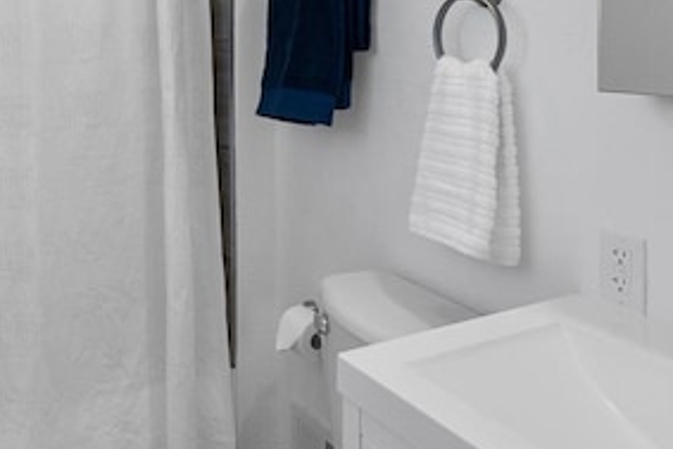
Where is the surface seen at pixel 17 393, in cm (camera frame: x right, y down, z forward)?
(-78, 41, 173)

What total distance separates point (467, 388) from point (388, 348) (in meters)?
0.11

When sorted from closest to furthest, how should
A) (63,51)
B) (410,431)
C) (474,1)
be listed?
(410,431)
(474,1)
(63,51)

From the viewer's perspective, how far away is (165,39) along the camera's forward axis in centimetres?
181

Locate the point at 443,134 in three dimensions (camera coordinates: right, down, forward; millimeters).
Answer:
(185, -167, 1401)

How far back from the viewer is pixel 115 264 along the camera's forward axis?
185 centimetres

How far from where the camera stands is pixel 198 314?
6.60ft

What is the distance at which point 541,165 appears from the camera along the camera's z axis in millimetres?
1345

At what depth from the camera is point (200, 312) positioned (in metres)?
2.01

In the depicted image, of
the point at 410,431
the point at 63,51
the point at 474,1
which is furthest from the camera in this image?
the point at 63,51

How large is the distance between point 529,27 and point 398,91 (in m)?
0.36

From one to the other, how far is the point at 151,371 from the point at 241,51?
2.94 ft

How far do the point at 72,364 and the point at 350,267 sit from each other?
0.74 meters

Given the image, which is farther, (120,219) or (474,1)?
(120,219)

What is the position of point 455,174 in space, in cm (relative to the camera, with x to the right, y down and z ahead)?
(20, -9, 138)

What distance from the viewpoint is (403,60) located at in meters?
1.59

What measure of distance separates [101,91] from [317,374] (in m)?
0.89

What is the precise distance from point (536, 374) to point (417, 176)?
477 millimetres

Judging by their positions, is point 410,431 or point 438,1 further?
point 438,1

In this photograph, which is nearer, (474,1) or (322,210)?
(474,1)

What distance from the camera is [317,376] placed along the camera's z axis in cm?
189

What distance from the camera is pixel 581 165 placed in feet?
4.22

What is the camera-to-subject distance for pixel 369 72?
168 cm
